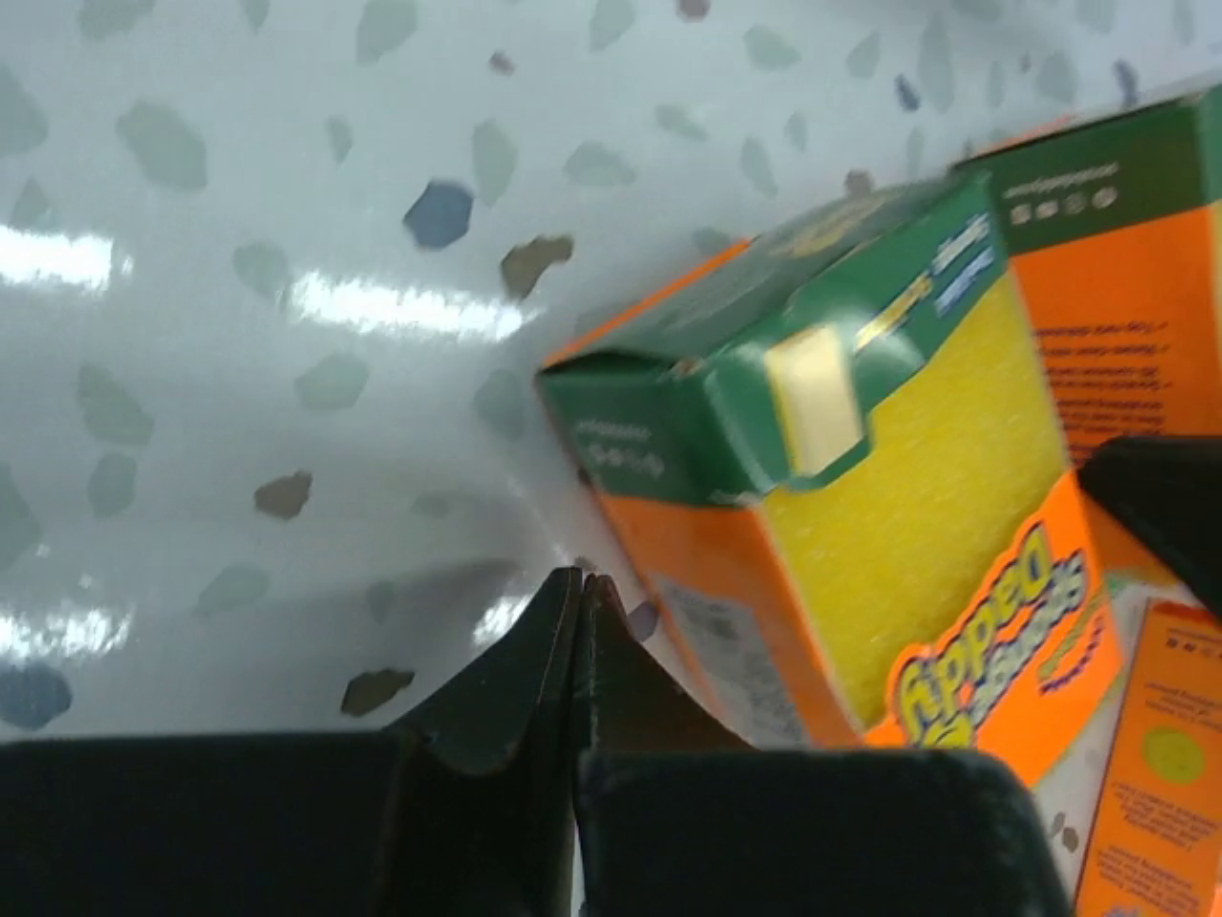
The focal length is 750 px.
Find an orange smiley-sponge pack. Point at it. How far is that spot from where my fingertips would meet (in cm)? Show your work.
Where the fingertips would meet: at (581, 588), depth ≈ 14.8 cm
Orange smiley-sponge pack: at (812, 430), depth ≈ 11.3 cm
Ahead = object depth − fingertip depth = 11.3 − 14.8 = -3.5 cm
Right of the fingertips ≈ 3.7 cm
Down from the fingertips ≈ -3.0 cm
Straight-line distance = √(ahead² + right² + down²) = √((-3.5)² + 3.7² + (-3.0)²) = 5.9 cm
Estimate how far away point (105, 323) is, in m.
0.126
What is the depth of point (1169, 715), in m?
0.274
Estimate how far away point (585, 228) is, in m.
0.166
